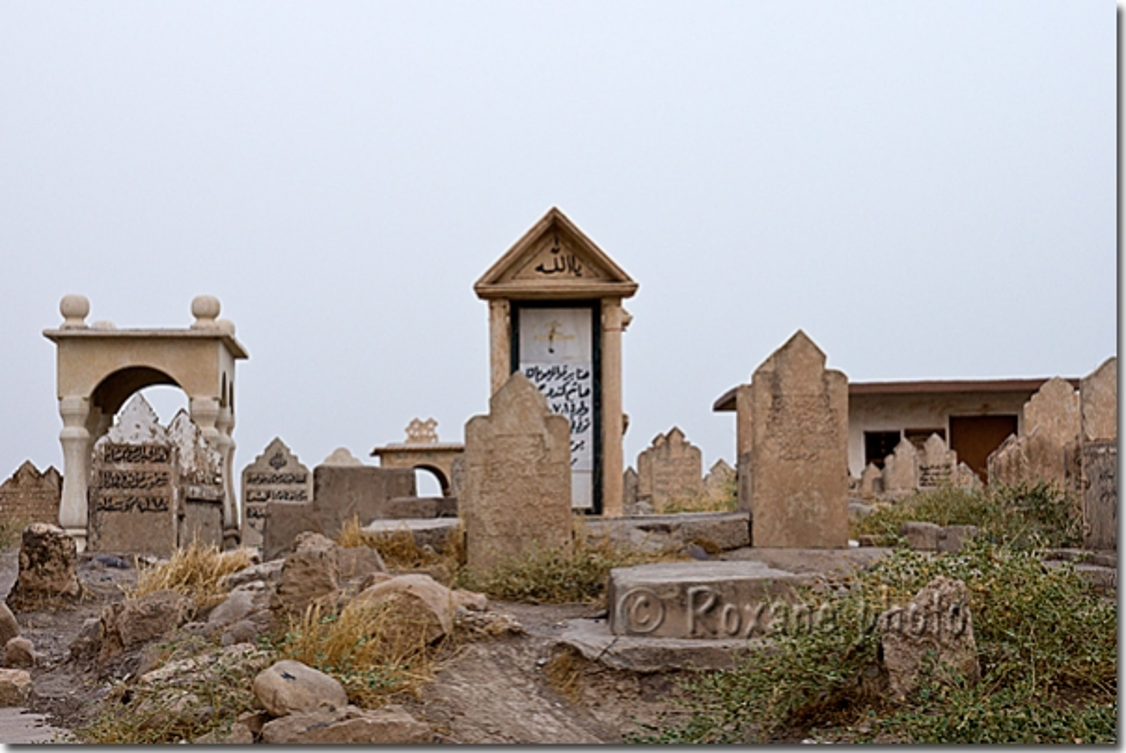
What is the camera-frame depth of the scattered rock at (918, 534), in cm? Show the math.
Edge pixels: (899, 533), (941, 533)
Real size across the view ≈ 38.3 cm
Apparent size = 941 - 899 = 42 px
Focal length ≈ 1330 px
Depth = focal length · real size / apparent size = 1330 · 38.3 / 42 = 1212.8 cm
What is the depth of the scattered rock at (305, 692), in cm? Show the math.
Edge pixels: (253, 696), (341, 683)
Real size across the view ≈ 36.8 cm
Apparent size = √((341 - 253)² + (696 - 683)²) = 89 px
Depth = focal length · real size / apparent size = 1330 · 36.8 / 89 = 549.9 cm
